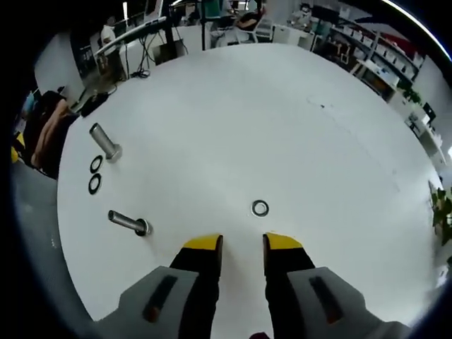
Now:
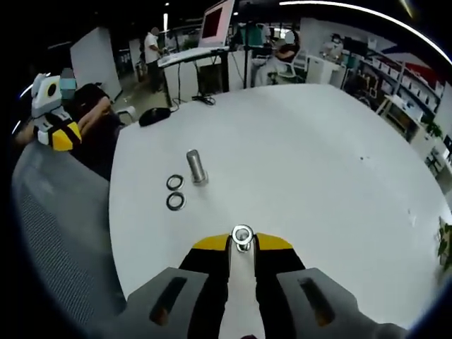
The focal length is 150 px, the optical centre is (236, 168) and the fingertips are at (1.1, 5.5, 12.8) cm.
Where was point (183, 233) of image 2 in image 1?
[99, 216]
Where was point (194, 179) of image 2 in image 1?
[106, 156]
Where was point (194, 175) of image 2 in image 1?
[105, 151]
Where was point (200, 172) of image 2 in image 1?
[110, 147]
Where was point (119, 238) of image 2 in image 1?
[64, 232]
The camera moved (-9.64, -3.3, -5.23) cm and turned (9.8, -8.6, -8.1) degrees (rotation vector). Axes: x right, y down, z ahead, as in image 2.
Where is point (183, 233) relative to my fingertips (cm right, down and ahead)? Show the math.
In image 1: (99, 216)
Lens distortion: too large to triangulate
Estimated depth ≈ 20.1 cm
Right of the camera ≈ -7.9 cm
Down from the camera ≈ 9.7 cm
From the fingertips = (right, down, depth) - fingertips = (-7.9, 9.7, 20.1) - (1.1, 5.5, 12.8) = (-9.0, 4.2, 7.3) cm
Is that point where the fingertips would close? no
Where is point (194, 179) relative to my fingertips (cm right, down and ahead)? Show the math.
In image 1: (106, 156)
Lens distortion: too large to triangulate
Estimated depth ≈ 25.2 cm
Right of the camera ≈ -7.2 cm
Down from the camera ≈ 1.9 cm
From the fingertips = (right, down, depth) - fingertips = (-7.2, 1.9, 25.2) - (1.1, 5.5, 12.8) = (-8.3, -3.6, 12.4) cm
Is that point where the fingertips would close? no
